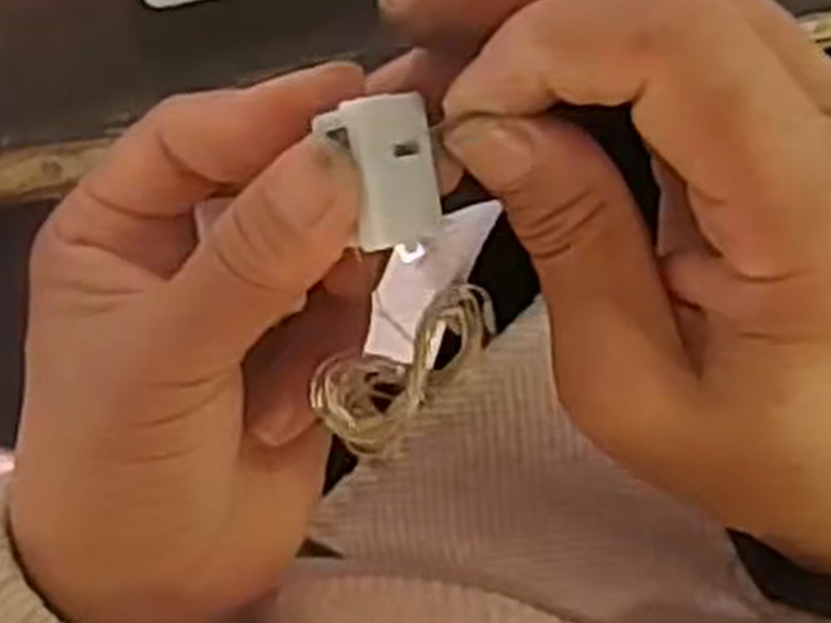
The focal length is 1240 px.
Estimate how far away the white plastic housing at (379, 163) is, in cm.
22.2
